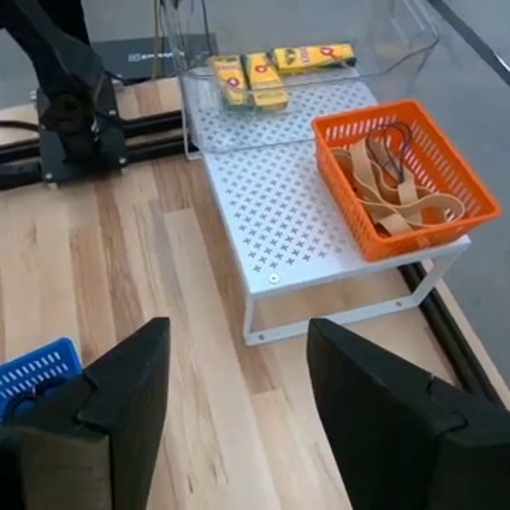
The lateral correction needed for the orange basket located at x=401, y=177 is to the right.
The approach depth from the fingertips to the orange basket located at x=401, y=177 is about 37.1 centimetres.
